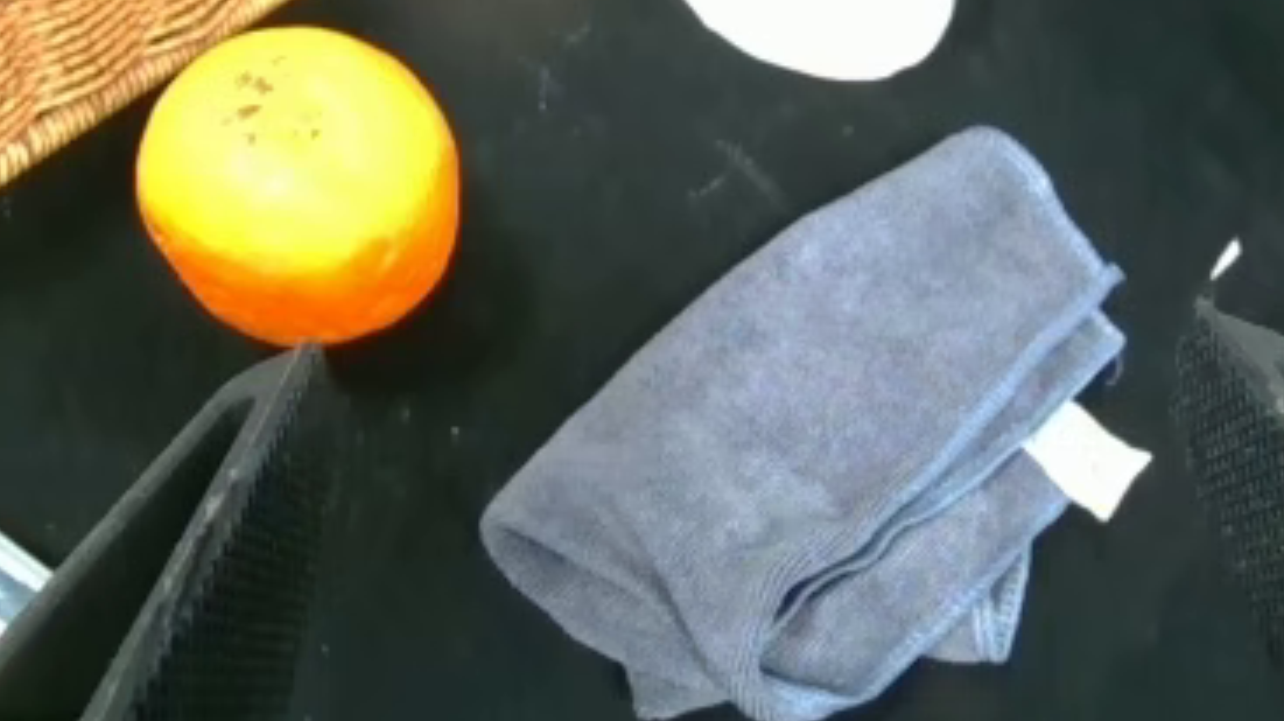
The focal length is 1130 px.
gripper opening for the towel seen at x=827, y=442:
0.120m
